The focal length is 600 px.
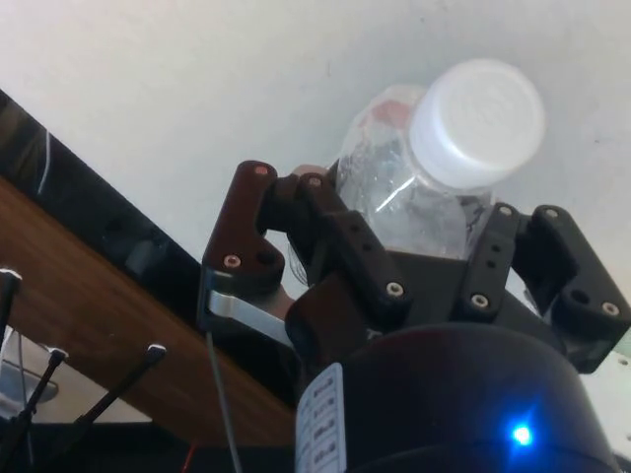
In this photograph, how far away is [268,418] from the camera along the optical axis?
1.139m

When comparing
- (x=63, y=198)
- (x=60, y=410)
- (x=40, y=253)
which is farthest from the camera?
(x=60, y=410)

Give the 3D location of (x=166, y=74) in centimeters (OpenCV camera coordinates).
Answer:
(-12.6, -14.4, 50.1)

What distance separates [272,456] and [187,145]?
0.896 m

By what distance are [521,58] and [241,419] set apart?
939mm

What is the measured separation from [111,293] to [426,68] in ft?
2.093

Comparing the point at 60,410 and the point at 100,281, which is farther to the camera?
the point at 60,410

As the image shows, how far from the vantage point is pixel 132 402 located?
1264mm

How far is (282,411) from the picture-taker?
1.095 meters

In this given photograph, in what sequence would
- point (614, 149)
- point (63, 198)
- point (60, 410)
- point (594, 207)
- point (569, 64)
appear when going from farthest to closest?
point (60, 410) > point (63, 198) > point (594, 207) > point (614, 149) > point (569, 64)

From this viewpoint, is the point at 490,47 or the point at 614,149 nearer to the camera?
the point at 490,47

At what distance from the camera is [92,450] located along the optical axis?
1456mm

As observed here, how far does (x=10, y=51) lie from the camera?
52.3 cm

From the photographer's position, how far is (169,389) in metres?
1.158

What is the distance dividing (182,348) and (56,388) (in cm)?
55.4

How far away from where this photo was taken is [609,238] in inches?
20.60

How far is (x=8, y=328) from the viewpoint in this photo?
1.131 meters

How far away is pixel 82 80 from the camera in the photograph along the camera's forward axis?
53.0 centimetres

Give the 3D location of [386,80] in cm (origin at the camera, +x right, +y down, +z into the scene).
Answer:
(5.2, -12.6, 45.3)

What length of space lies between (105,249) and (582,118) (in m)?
0.639

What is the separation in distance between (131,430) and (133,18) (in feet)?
3.952

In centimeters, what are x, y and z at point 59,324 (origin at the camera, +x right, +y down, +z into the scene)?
(-44.4, 13.4, 104.3)

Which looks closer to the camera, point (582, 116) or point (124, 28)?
point (582, 116)
